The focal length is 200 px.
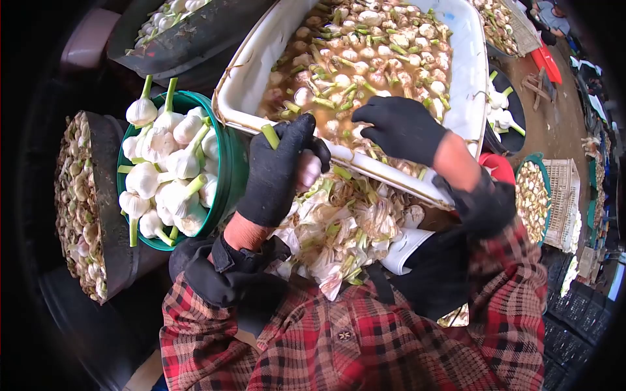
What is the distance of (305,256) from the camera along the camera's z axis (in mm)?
385

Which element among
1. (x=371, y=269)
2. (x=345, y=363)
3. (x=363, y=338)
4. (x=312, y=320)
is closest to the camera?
(x=345, y=363)

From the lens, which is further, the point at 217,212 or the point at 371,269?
the point at 371,269

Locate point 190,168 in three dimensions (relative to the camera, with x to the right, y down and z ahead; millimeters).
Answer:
(-204, -50, 247)

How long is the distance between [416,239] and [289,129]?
408 millimetres

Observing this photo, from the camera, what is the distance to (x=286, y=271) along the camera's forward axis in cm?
46.3

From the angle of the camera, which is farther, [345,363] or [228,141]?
[228,141]

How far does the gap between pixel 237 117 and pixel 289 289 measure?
321mm

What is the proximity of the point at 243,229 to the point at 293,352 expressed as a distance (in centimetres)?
15.6

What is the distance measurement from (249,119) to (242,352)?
0.335m

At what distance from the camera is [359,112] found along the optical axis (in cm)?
24.3

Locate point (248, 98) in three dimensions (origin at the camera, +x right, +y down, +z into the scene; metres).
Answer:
(-0.158, -0.207, 0.342)

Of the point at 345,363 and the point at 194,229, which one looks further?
the point at 194,229

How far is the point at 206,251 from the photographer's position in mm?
209

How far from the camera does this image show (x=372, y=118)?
0.222 meters

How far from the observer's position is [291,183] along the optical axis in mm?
186

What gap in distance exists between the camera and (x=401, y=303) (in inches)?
13.76

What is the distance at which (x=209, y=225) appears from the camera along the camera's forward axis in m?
0.285

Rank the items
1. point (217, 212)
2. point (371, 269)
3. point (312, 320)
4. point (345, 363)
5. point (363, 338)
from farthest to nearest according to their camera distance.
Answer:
1. point (371, 269)
2. point (217, 212)
3. point (312, 320)
4. point (363, 338)
5. point (345, 363)

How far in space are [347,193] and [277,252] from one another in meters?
0.235

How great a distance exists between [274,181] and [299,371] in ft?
0.683

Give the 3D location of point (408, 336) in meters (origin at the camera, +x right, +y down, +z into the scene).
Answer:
(0.091, 0.150, 0.172)

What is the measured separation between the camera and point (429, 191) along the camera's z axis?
1.031 feet
